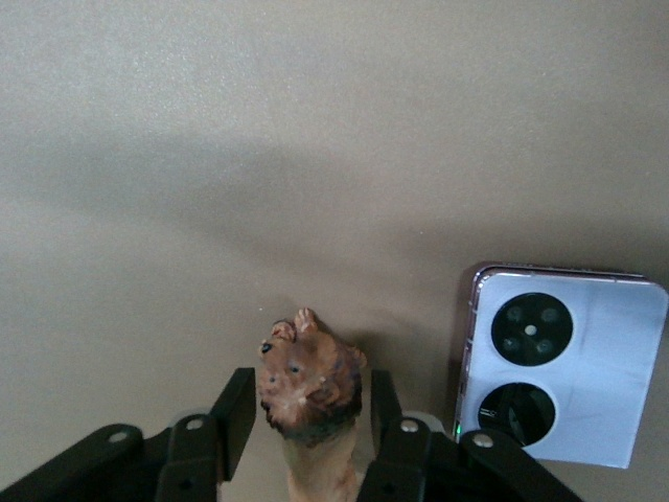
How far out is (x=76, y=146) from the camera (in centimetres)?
18.4

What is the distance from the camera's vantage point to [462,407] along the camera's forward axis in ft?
0.57

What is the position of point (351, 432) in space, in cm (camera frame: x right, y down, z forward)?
(0.5, 6.5, 14.8)

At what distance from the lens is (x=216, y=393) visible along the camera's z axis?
0.20m

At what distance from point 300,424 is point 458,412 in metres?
0.09

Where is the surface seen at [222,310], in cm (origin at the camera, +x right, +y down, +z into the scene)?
(-5.5, 2.6, 19.4)

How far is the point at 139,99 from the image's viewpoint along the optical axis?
0.18m

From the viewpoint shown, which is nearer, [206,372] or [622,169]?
[622,169]

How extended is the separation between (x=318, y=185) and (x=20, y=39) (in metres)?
0.14

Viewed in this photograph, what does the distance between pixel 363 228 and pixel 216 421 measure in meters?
0.10

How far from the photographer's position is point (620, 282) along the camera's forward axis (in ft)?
0.52

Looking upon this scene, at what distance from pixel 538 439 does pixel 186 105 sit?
21.0 cm

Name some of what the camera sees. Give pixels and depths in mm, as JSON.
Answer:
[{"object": "reddish-brown lion statue", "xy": [312, 387], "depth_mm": 124}]

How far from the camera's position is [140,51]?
17.2 centimetres

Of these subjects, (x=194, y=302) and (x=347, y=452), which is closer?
(x=347, y=452)

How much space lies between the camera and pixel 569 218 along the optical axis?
0.552 ft

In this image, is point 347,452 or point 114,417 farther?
point 114,417

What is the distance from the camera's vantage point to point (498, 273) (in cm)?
16.4
